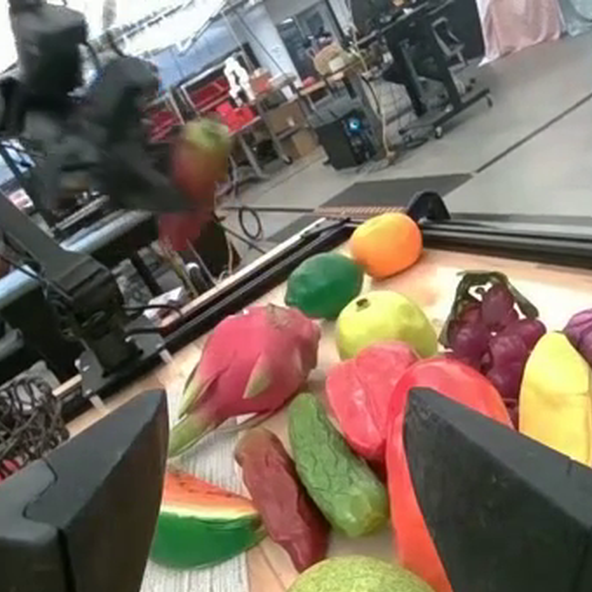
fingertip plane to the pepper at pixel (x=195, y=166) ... 0.403 metres.
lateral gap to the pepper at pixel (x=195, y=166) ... Left by 0.043 metres.
